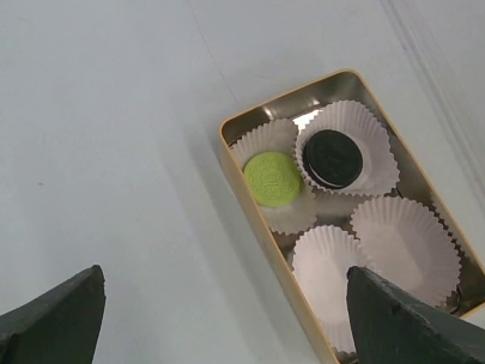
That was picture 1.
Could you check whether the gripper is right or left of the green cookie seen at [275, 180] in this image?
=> Left.
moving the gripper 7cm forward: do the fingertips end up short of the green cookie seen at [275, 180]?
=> Yes.
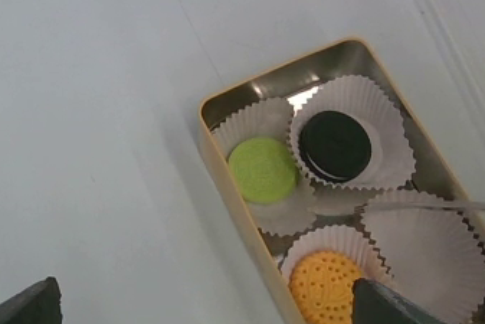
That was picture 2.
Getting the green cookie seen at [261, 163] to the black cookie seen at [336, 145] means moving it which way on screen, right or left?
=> Right.
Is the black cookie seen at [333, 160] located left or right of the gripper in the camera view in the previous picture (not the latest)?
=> Right.
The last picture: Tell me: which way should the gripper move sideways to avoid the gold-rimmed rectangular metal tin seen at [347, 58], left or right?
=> Left.
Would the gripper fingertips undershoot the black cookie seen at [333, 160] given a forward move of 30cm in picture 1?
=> No.
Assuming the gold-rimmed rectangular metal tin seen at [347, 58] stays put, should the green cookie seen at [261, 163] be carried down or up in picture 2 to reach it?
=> Up.
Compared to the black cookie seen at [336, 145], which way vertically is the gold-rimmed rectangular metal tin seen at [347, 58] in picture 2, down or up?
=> Up.
